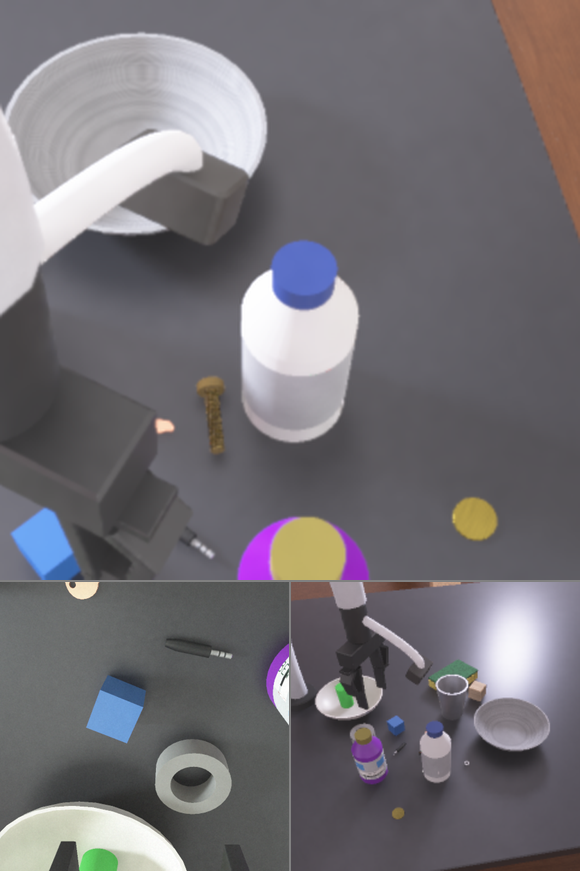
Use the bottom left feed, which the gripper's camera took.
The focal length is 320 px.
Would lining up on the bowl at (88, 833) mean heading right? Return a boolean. false
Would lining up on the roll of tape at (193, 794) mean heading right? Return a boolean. true
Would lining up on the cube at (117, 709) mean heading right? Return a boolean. false
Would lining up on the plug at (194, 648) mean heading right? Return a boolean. true
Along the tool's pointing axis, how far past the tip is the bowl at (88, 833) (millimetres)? about 112 millimetres
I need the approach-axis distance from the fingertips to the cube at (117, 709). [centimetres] about 8.2 centimetres
